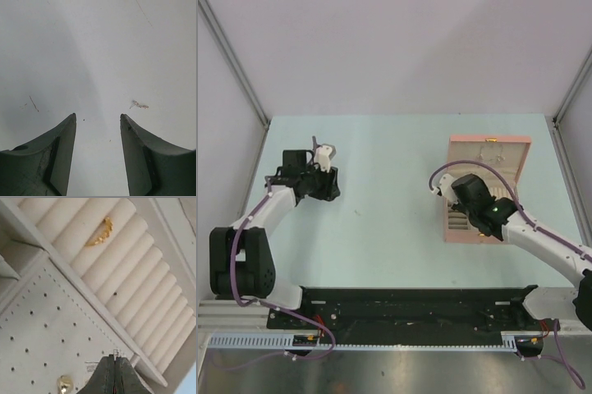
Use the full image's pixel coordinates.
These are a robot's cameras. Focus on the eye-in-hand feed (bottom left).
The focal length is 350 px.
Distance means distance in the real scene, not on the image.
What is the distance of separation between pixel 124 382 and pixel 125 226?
12.7 centimetres

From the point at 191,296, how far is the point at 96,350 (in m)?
0.091

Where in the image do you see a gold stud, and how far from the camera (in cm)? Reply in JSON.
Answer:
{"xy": [64, 385], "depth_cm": 20.5}

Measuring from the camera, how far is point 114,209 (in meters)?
0.205

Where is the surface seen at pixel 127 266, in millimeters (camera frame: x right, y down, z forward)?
(19, -19, 223)

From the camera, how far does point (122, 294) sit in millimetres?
228

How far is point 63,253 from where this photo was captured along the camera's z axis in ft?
0.619

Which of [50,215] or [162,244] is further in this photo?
[162,244]

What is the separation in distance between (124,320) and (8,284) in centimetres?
9.2

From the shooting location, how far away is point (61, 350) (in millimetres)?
198

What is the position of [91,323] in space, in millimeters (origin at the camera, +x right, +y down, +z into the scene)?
(-4, 17, 209)

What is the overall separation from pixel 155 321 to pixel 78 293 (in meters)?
0.079

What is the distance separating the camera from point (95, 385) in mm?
104

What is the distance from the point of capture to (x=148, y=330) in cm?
25.2

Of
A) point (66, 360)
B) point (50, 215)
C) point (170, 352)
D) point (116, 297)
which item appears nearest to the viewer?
point (50, 215)

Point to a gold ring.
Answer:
(101, 231)

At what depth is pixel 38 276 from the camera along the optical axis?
17.7 cm

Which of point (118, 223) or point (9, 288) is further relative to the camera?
point (118, 223)

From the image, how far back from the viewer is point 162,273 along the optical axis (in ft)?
0.803
